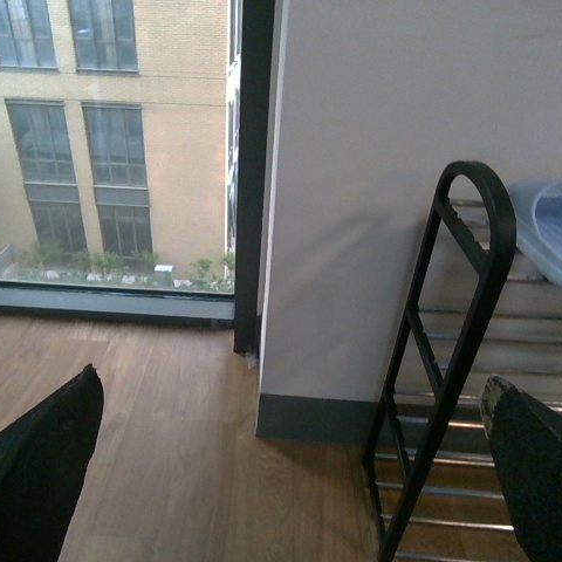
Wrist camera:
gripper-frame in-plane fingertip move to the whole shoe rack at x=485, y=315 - Right 19.4 centimeters; down 14.9 centimeters
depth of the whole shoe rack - 39.6 centimeters
